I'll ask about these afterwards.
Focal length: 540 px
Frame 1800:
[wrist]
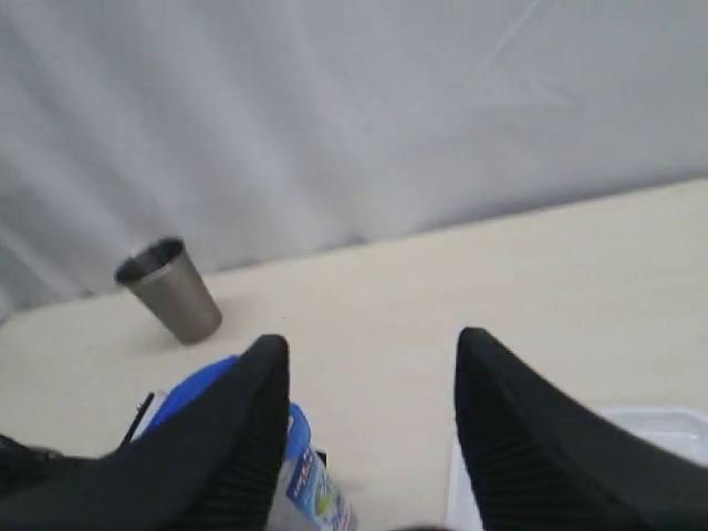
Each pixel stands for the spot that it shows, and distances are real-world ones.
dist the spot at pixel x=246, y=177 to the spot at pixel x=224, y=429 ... 0.656 metres
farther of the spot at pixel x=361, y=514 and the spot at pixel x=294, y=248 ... the spot at pixel x=294, y=248
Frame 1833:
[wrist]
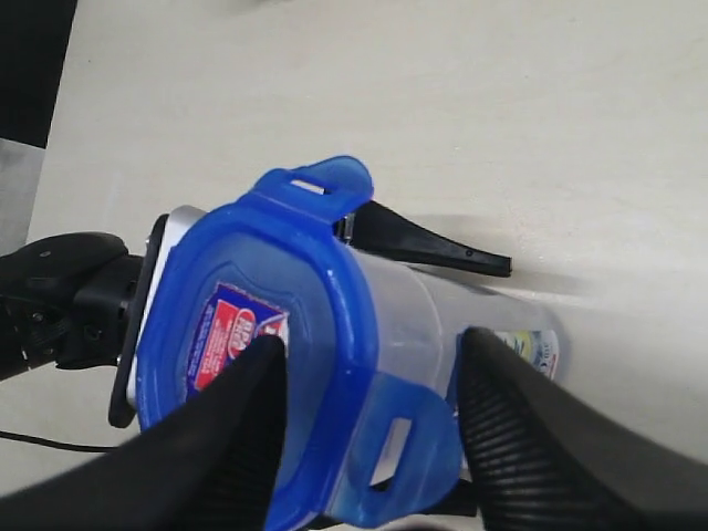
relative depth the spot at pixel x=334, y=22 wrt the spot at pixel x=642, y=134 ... 0.143 metres
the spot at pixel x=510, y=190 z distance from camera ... 0.294 metres
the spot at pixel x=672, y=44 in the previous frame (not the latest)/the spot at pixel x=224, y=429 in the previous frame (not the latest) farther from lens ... the spot at pixel x=672, y=44 in the previous frame (not the latest)
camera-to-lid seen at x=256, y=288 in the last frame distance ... 0.138 metres
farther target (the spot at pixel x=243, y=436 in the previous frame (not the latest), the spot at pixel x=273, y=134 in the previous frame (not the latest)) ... the spot at pixel x=273, y=134 in the previous frame (not the latest)
